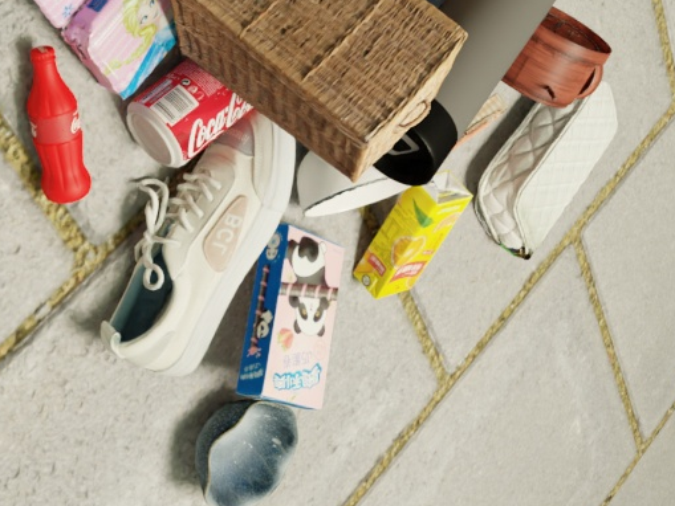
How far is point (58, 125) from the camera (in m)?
0.875
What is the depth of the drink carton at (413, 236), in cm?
118.7
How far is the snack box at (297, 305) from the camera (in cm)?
110.1
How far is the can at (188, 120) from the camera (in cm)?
96.5
